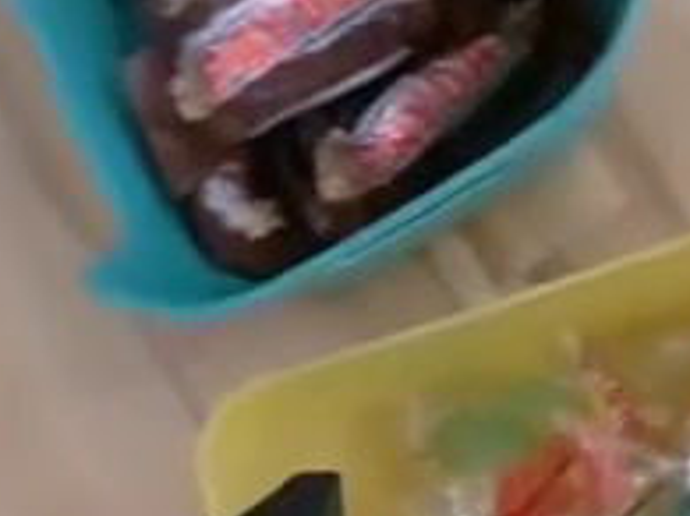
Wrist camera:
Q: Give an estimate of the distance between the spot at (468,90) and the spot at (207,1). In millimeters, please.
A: ~69 mm
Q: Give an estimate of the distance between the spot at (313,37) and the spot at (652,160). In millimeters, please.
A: ~97 mm
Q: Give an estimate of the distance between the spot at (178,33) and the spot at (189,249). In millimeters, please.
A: ~55 mm
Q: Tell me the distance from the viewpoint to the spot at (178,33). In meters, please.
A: ~0.30 m
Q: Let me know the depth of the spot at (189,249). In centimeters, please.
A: ~30 cm
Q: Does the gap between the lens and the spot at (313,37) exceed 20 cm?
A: yes
